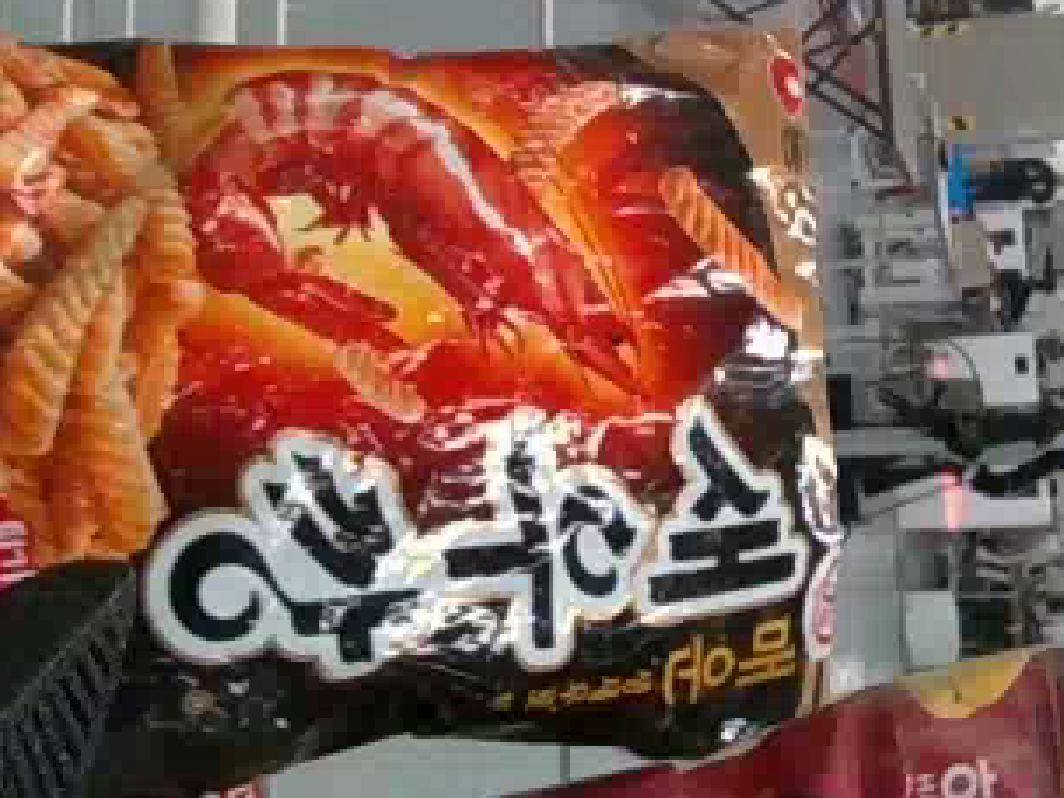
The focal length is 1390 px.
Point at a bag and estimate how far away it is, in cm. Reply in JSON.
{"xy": [425, 355], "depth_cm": 26.1}
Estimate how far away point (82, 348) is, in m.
0.24
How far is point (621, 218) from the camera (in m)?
0.29
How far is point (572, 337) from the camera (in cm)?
27.5
